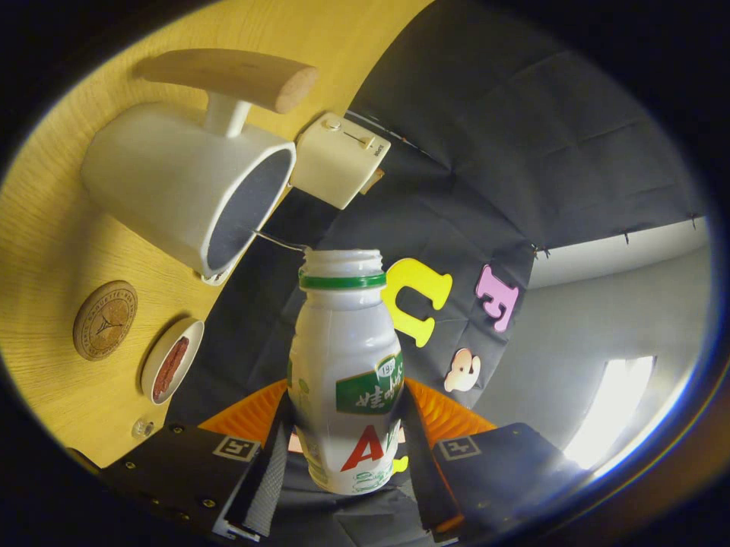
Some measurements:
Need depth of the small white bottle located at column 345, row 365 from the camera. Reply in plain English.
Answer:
The depth of the small white bottle located at column 345, row 365 is 93 mm.
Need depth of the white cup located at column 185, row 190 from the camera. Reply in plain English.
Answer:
The depth of the white cup located at column 185, row 190 is 58 mm.
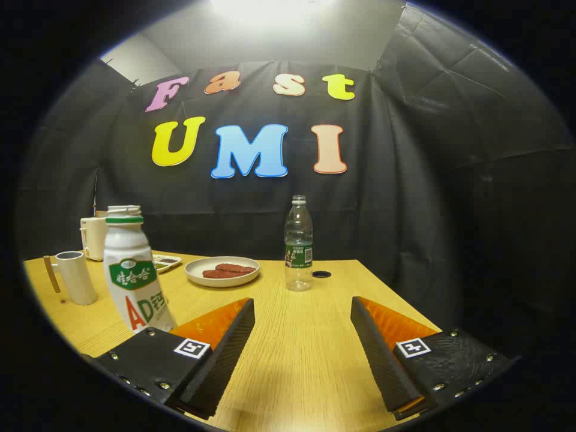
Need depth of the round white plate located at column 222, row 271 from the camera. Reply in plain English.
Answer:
The depth of the round white plate located at column 222, row 271 is 432 mm.
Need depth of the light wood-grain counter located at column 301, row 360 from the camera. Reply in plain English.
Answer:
The depth of the light wood-grain counter located at column 301, row 360 is 154 mm.
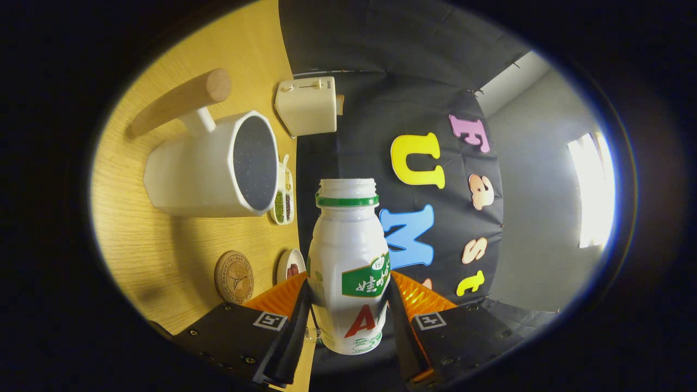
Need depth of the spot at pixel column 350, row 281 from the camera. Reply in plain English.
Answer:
The depth of the spot at pixel column 350, row 281 is 95 mm.
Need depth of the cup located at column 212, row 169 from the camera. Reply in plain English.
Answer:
The depth of the cup located at column 212, row 169 is 62 mm.
